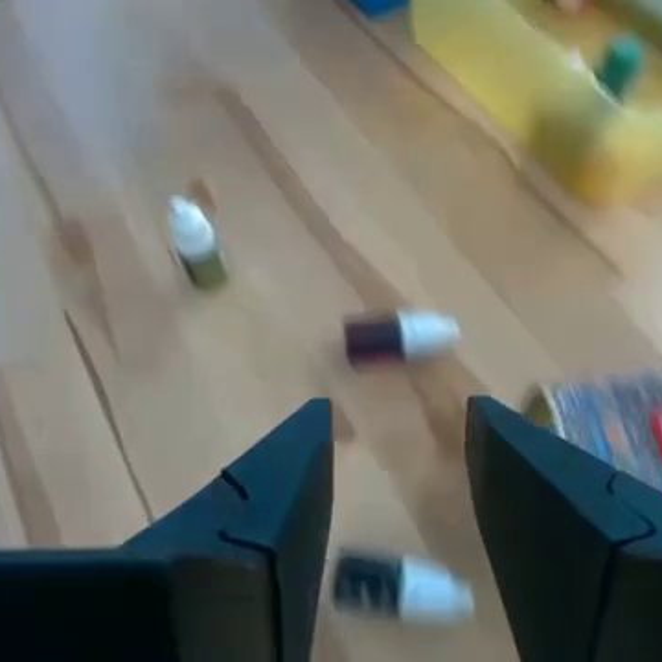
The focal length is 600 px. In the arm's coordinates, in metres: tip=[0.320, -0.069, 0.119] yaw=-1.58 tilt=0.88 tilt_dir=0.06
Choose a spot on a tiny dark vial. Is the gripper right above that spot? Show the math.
Tiny dark vial: at (398, 337)
Where the gripper would land: (411, 556)
Offset right in the picture ≈ -0.002 m
Offset up in the picture ≈ 0.084 m
Picture right, in the arm's axes = (cos(yaw), sin(yaw)) = (cos(-1.58), sin(-1.58)) = (-0.009, -1.000)
Picture up, in the arm's axes = (-sin(yaw), cos(yaw)) = (1.000, -0.009)
Move = offset right × picture right + offset up × picture up = -0.002 × (-0.009, -1.000) + 0.084 × (1.000, -0.009) = (0.084, 0.001) m
Target = tip + move = (0.320, -0.069) + (0.084, 0.001) = (0.404, -0.068) m
Length of the move = √(0.084² + 0.001²) = 0.084 m
Lined up (within 0.02 m)? 0.084 ≥ 0.02, so no
